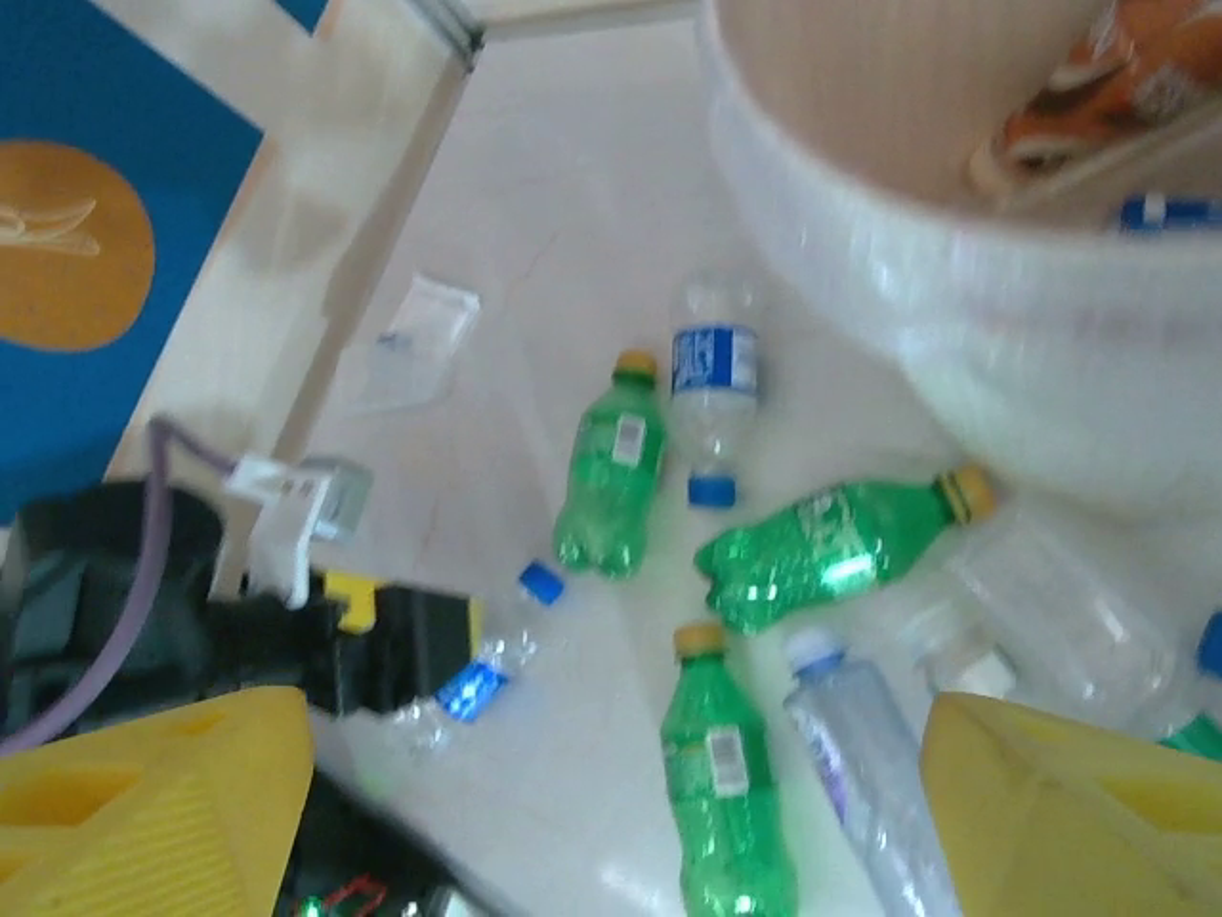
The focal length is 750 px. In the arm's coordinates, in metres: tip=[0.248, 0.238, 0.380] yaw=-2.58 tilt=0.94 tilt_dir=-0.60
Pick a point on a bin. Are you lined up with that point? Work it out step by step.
Bin: at (917, 325)
Going straight down, the gripper lands at: (938, 745)
Offset right in the image ≈ 0.036 m (as if seen from straight overhead; perspective puts the point's pixel left of the landing spot)
Offset up in the image ≈ 0.105 m
Image right, in the arm's axes = (cos(yaw), sin(yaw)) = (cos(-2.58), sin(-2.58)) = (-0.846, -0.533)
Image up, in the arm's axes = (-sin(yaw), cos(yaw)) = (0.533, -0.846)
Move = offset right × image right + offset up × image up = 0.036 × (-0.846, -0.533) + 0.105 × (0.533, -0.846) = (0.026, -0.108) m
Target = tip + move = (0.248, 0.238) + (0.026, -0.108) = (0.274, 0.130) m
Distance to move = √(0.026² + (-0.108)²) = 0.111 m
Lined up (within 0.02 m)? 0.111 ≥ 0.02, so no
